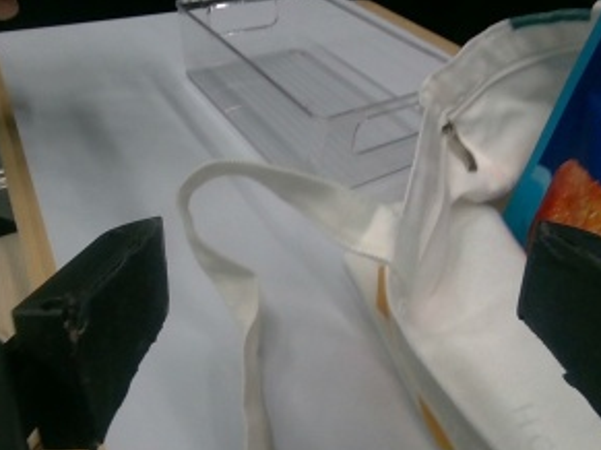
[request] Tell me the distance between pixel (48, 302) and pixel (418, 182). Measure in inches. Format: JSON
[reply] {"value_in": 6.9}
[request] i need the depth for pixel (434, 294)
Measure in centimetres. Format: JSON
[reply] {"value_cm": 23.4}
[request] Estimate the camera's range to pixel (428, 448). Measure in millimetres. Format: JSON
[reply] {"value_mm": 222}
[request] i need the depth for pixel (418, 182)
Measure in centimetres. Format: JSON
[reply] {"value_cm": 20.9}
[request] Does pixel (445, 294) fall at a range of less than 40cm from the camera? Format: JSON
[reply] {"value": true}
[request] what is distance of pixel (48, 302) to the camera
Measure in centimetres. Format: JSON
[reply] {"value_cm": 6.2}
